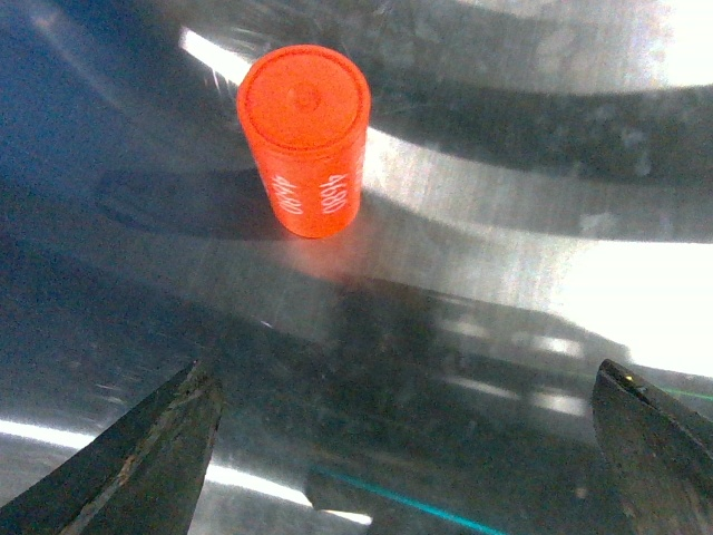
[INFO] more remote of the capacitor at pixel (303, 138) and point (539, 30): point (539, 30)
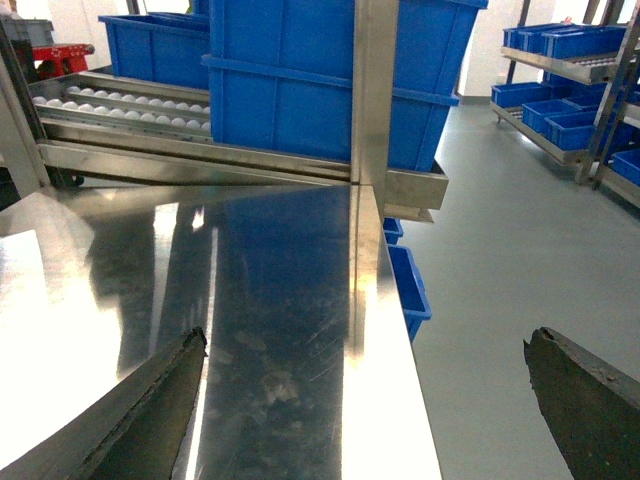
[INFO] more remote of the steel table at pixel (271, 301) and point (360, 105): point (360, 105)
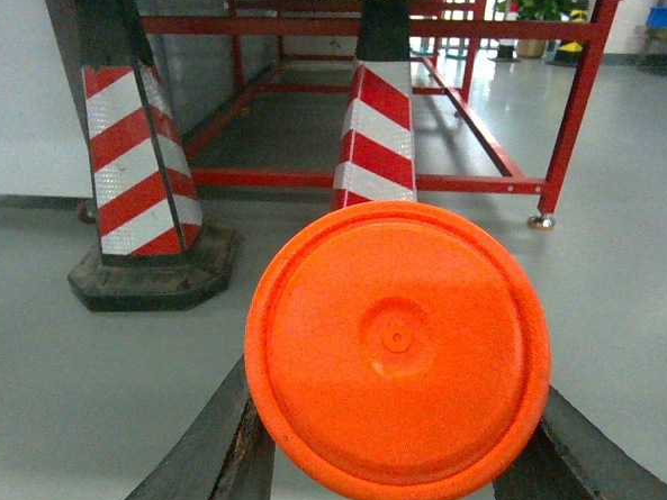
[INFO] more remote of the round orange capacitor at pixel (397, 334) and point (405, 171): point (405, 171)
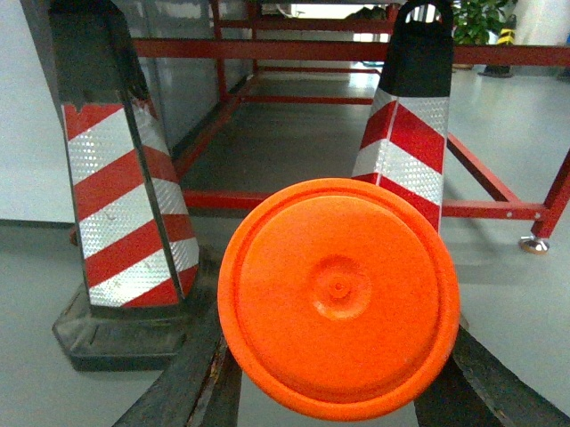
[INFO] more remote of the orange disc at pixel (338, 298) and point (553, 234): point (553, 234)
